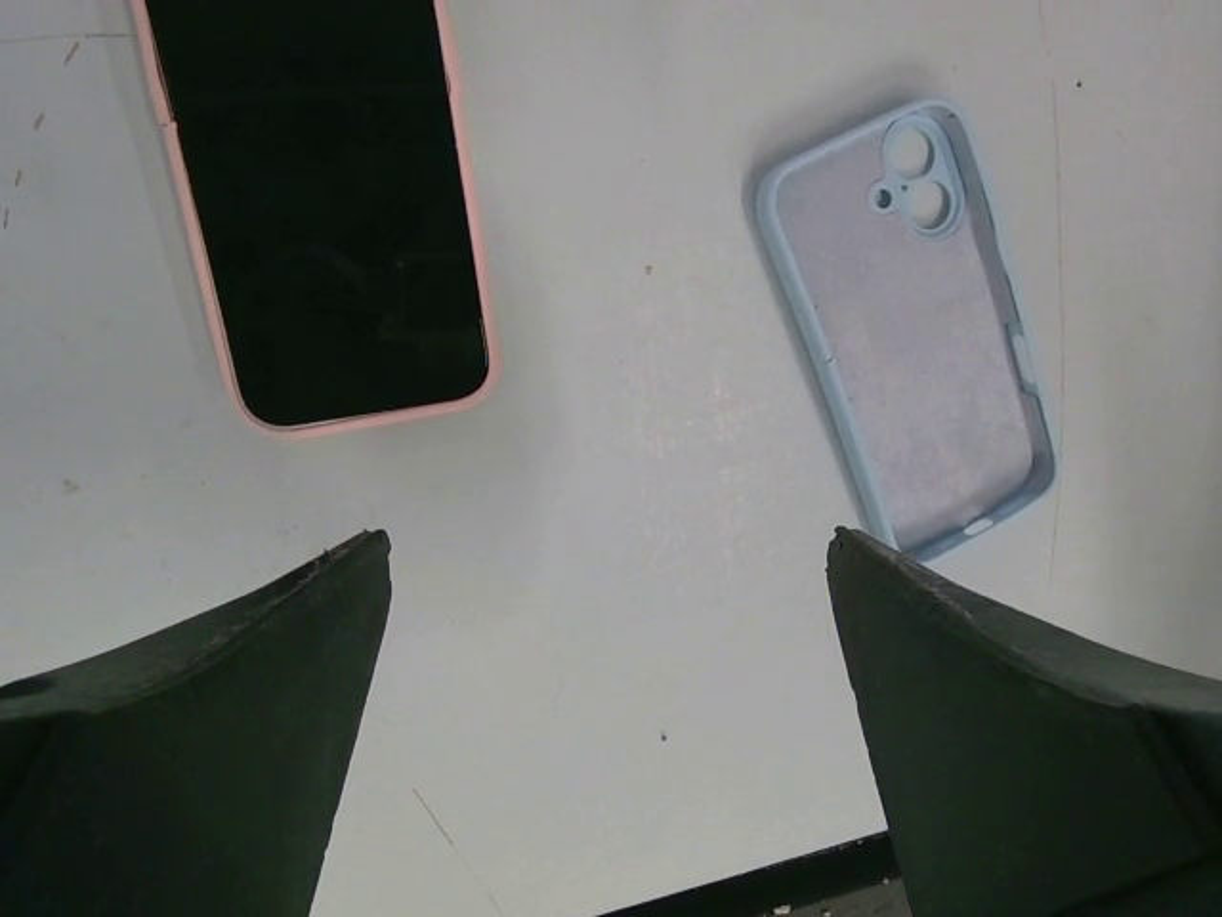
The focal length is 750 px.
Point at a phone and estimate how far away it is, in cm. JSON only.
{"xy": [308, 113], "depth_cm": 19.4}
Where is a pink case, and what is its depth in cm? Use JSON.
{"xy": [155, 77], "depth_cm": 18.4}
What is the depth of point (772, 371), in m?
0.25
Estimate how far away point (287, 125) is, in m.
0.19
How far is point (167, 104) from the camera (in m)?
0.19
